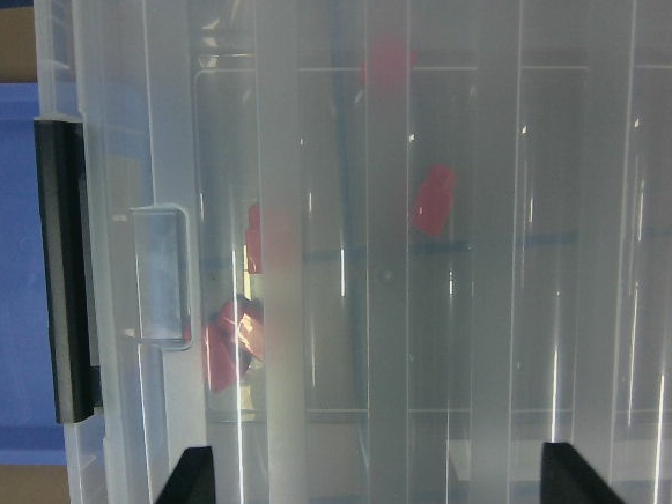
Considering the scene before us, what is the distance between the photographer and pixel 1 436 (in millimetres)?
490

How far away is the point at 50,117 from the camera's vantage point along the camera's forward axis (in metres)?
0.299

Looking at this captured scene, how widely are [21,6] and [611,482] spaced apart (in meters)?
0.559

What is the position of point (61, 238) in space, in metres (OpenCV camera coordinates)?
(-0.157, -0.008, 0.307)

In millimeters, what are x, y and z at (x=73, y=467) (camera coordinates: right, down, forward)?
(-161, 132, 325)

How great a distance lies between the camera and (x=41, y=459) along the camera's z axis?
484 millimetres

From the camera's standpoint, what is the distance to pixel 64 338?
31.1 centimetres

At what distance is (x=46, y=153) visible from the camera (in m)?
0.299

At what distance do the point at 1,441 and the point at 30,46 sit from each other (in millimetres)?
355

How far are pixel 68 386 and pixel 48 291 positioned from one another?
57 mm

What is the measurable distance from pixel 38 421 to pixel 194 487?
0.454m

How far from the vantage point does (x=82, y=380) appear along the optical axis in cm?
31.5

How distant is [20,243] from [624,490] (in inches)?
19.53

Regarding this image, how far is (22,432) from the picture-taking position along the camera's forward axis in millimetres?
491

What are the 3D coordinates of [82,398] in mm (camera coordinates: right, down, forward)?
(-150, 87, 315)

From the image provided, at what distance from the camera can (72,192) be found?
0.306 m

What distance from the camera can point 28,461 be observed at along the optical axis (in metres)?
0.486
